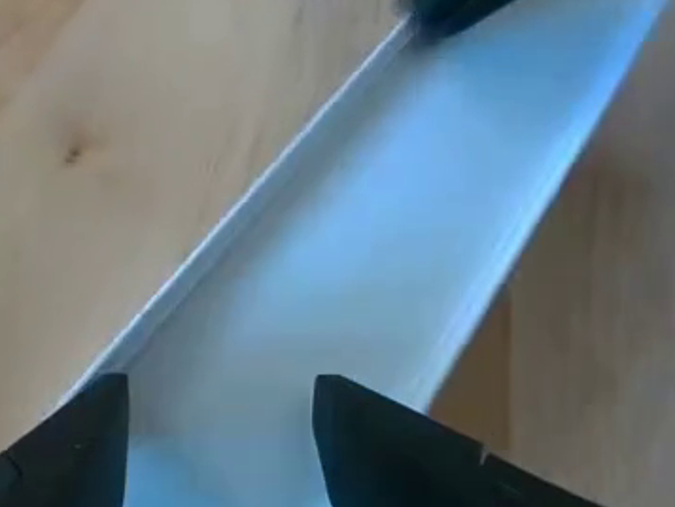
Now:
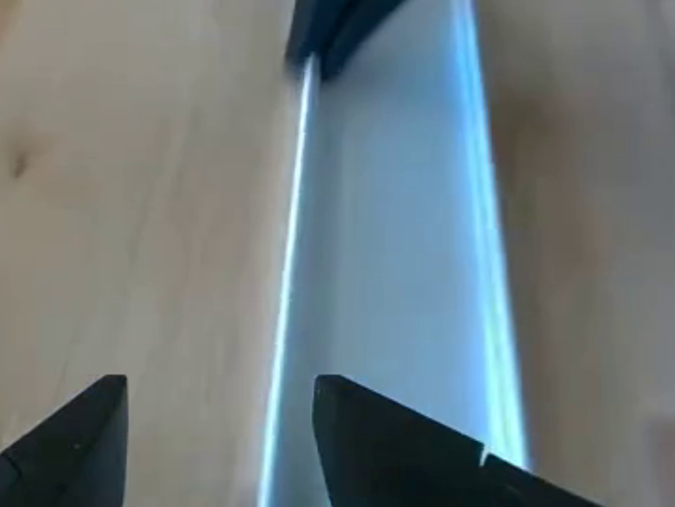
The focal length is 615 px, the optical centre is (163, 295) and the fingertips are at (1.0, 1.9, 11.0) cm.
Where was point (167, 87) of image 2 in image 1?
[234, 93]
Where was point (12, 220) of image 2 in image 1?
[58, 208]
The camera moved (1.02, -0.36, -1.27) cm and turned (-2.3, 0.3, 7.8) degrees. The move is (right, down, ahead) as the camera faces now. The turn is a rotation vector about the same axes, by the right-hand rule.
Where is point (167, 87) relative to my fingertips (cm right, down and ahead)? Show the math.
Same point in image 1: (234, 93)
Lens distortion: small
Without the rotation = (234, 93) rotated by (2.3, -0.3, -7.8) degrees = (202, 58)
Disparity in x = 202 - 167 = 35 px
Pixels from centre = 202 - 163 = 39 px
Depth = (focal length * move right - pixels from centre * move ahead) / disparity = (615 * 1.02 - 39 * (-1.27)) / 35 = (627.3 - (-49.53)) / 35 = 676.83 / 35 = 19.3 cm
Right of the camera = (x - centre x) * depth / focal length = (167 - 163) * 19.3 / 615 = 0.1 cm
Down from the camera = (y - centre y) * depth / focal length = (87 - 295) * 19.3 / 615 = -6.5 cm
Offset = (right, down, depth) - fingertips = (0.1, -6.5, 19.3) - (1.0, 1.9, 11.0) = (-0.9, -8.4, 8.3) cm
Between the fingers? no
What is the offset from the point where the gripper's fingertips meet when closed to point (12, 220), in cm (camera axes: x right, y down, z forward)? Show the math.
Same point in image 1: (58, 208)
Lens distortion: small
Without the rotation = (58, 208) rotated by (2.3, -0.3, -7.8) degrees = (41, 198)
Disparity in x = 41 - 12 = 29 px
Pixels from centre = 41 - 163 = -122 px
Depth = (focal length * move right - pixels from centre * move ahead) / disparity = (615 * 1.02 - (-122) * (-1.27)) / 29 = (627.3 - 154.94) / 29 = 472.36 / 29 = 16.3 cm
Right of the camera = (x - centre x) * depth / focal length = (12 - 163) * 16.3 / 615 = -4.0 cm
Down from the camera = (y - centre y) * depth / focal length = (220 - 295) * 16.3 / 615 = -2.0 cm
Offset = (right, down, depth) - fingertips = (-4.0, -2.0, 16.3) - (1.0, 1.9, 11.0) = (-5.0, -3.9, 5.3) cm
Between the fingers? no
